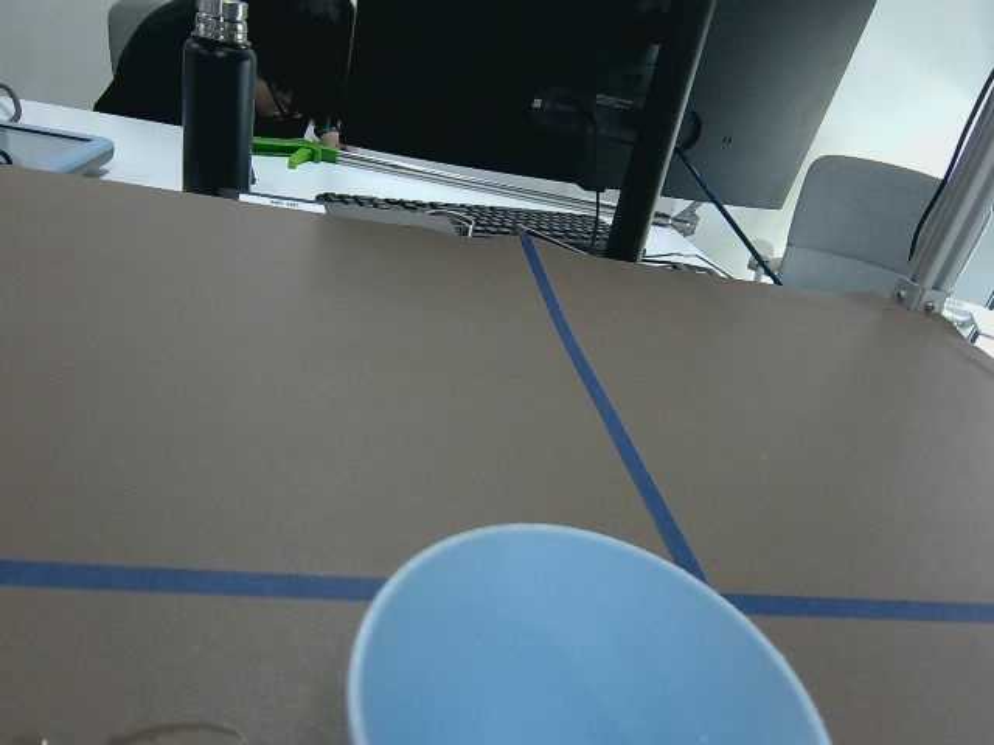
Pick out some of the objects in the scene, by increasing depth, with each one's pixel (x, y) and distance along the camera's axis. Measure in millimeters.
1. black computer monitor: [598, 95], 691 mm
2. black bottle: [219, 61], 711 mm
3. black keyboard: [575, 230], 996 mm
4. gray chair: [854, 221], 1813 mm

